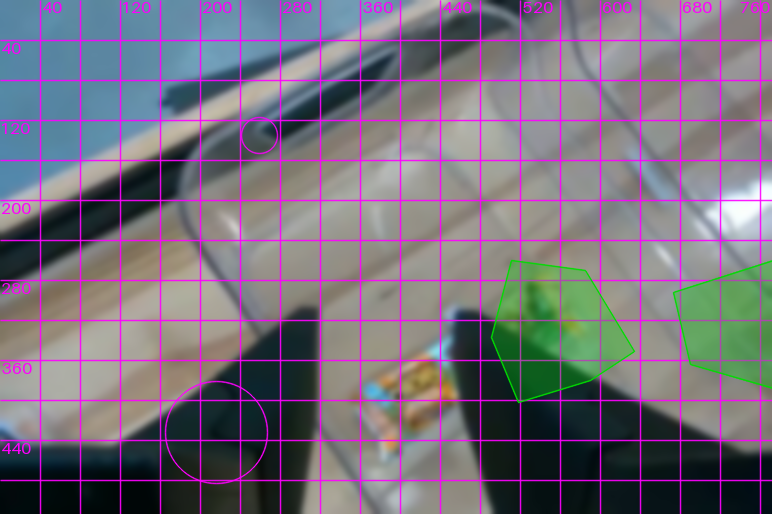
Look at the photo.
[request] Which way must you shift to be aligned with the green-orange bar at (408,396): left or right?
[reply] right
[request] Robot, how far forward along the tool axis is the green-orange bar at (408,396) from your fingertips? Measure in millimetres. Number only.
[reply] 134
